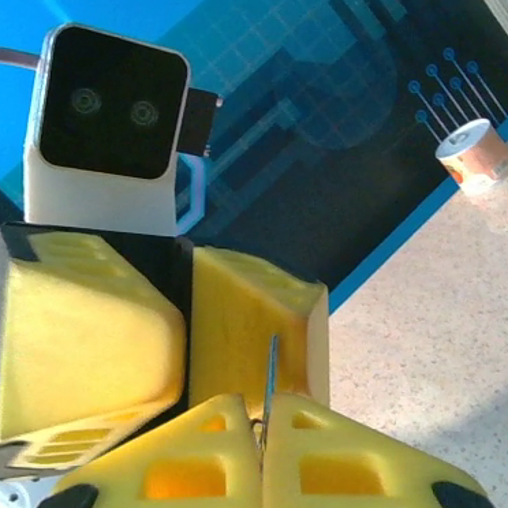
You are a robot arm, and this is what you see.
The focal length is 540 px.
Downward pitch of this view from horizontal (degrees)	15
